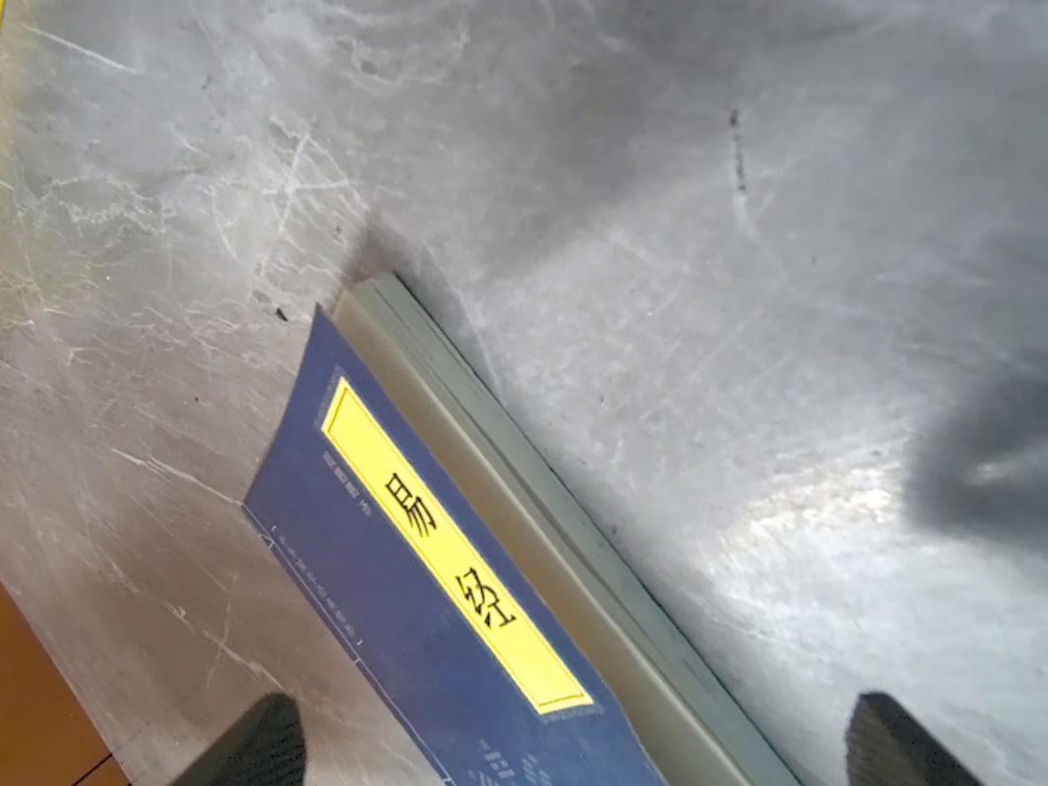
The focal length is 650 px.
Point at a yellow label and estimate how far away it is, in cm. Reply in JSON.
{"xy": [488, 605], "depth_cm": 16.2}
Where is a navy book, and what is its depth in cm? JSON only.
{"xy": [424, 598], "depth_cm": 18.2}
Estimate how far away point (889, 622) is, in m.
0.12
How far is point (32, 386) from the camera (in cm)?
33.6
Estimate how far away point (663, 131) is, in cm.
11.0
